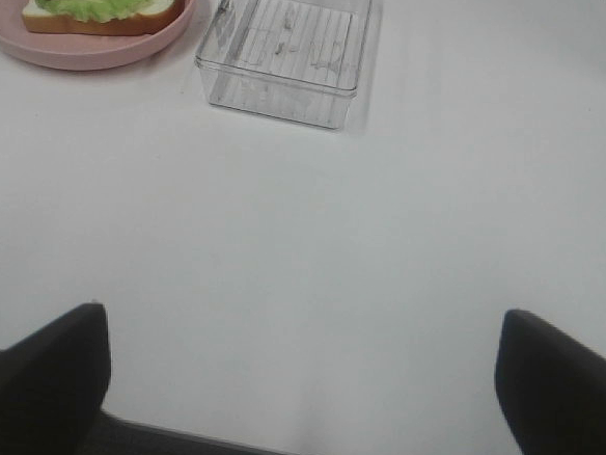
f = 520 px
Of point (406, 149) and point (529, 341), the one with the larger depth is point (406, 149).
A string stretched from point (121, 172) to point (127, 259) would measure 75mm.
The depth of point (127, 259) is 359mm.
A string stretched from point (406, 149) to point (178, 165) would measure 189mm.
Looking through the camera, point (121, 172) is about 396mm away.
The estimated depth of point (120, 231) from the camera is 370mm.
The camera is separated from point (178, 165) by 405mm.
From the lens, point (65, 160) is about 398mm away.
